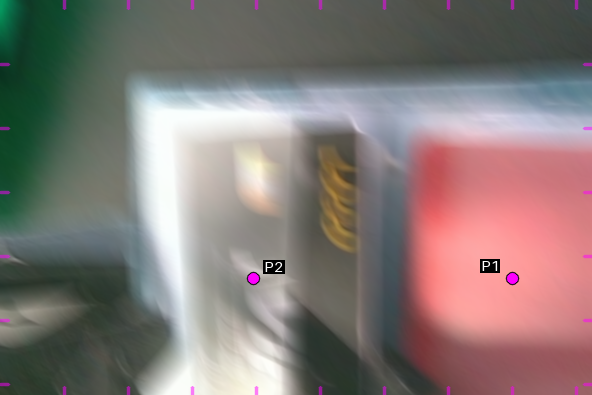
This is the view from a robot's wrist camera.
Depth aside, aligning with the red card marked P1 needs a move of 1.5 inches right and 1.3 inches up.
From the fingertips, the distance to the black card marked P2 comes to 0.8 inches.
